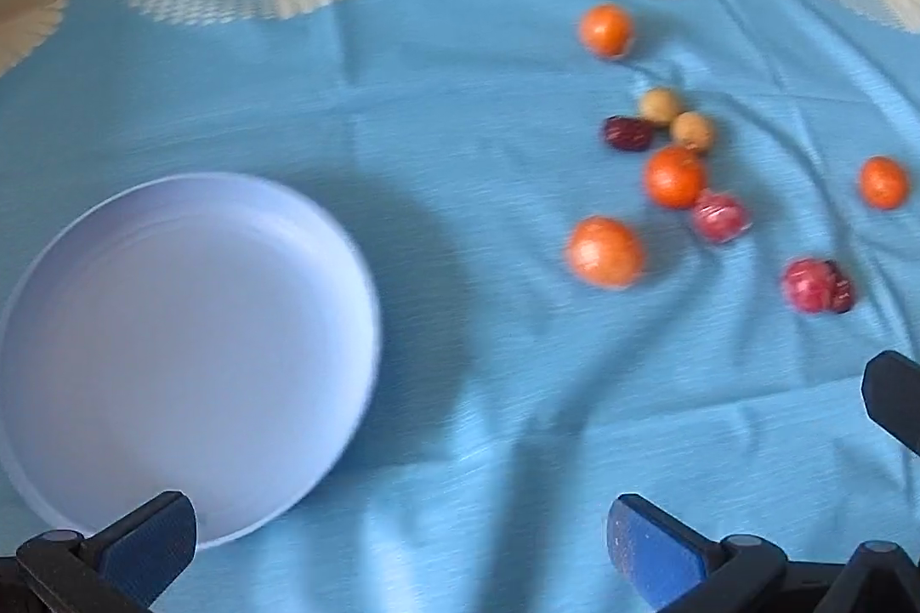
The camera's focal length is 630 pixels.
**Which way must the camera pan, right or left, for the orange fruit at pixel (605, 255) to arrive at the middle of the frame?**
Right.

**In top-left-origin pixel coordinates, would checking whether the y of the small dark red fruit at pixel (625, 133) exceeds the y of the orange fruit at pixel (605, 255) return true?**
No.

